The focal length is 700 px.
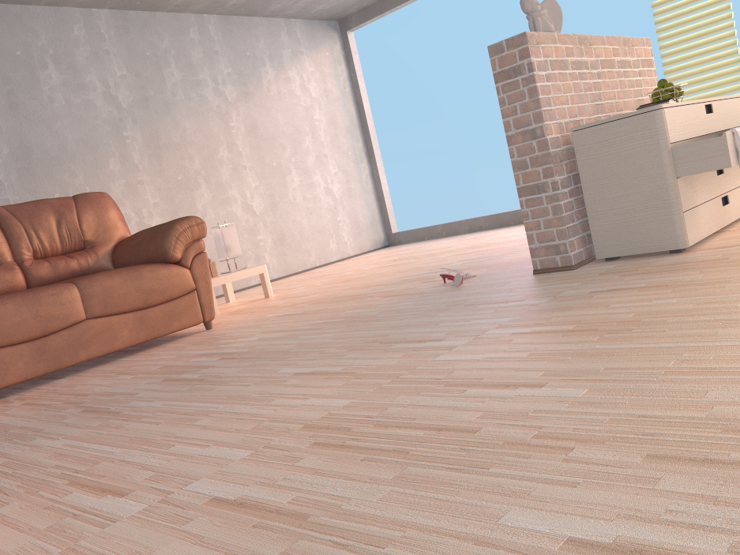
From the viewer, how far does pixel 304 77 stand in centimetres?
704

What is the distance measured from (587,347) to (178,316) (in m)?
2.59

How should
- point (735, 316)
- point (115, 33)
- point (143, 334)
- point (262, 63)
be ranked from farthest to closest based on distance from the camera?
1. point (262, 63)
2. point (115, 33)
3. point (143, 334)
4. point (735, 316)

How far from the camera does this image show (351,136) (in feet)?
24.4

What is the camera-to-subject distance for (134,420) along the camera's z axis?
2.15 meters

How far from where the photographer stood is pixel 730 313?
181cm

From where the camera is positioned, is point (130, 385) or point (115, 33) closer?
point (130, 385)

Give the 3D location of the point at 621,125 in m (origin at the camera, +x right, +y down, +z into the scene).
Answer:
(1.05, -0.63, 2.93)

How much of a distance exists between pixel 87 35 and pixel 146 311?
2.88 m

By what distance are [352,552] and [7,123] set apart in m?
4.92

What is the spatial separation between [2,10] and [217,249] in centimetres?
228

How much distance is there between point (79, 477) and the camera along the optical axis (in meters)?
1.68

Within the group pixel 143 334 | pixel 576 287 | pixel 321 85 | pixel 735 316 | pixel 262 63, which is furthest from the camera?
pixel 321 85

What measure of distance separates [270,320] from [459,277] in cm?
107

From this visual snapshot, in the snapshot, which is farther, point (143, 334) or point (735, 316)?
point (143, 334)

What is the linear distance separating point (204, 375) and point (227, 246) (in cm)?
252

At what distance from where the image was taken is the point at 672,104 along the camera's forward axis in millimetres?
2908

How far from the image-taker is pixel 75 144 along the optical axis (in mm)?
5288

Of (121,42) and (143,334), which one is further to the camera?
(121,42)

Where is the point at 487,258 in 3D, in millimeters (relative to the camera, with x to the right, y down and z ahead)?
(728, -117, 4336)

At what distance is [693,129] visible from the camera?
306 centimetres

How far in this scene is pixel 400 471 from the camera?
4.14 feet

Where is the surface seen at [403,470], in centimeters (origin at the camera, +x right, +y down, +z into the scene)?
(6, 35, 126)
